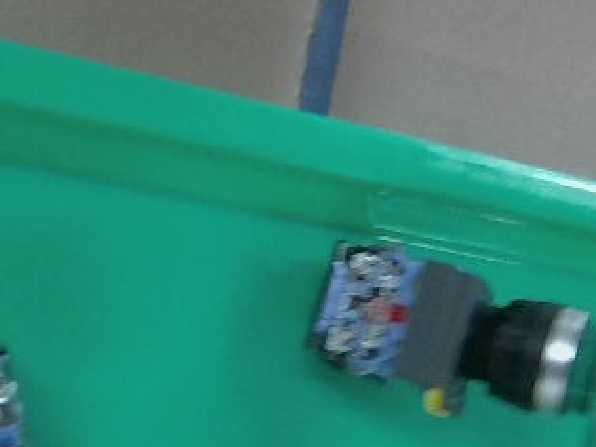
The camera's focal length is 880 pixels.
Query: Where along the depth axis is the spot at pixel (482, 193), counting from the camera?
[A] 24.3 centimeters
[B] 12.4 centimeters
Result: [A]
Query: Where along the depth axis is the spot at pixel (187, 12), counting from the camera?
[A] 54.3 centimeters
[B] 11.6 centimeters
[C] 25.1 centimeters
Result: [C]
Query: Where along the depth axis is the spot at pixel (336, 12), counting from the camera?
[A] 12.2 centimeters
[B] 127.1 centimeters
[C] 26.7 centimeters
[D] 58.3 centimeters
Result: [C]
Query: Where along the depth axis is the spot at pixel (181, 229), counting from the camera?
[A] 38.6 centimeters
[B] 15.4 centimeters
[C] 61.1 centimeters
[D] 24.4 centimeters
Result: [D]
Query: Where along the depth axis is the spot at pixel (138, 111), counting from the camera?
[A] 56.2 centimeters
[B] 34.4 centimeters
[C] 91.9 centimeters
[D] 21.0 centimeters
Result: [D]
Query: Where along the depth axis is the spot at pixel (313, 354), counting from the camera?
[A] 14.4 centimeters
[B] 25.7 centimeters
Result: [B]
